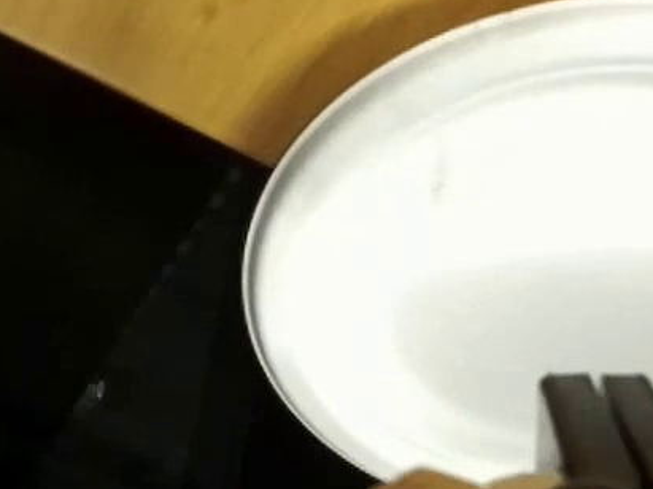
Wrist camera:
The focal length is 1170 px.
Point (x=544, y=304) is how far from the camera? 28.7cm
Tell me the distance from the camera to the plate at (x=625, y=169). 25.8cm
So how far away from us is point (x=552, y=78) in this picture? 24.1cm
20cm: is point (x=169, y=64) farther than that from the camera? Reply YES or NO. YES
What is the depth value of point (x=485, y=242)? 27.6cm
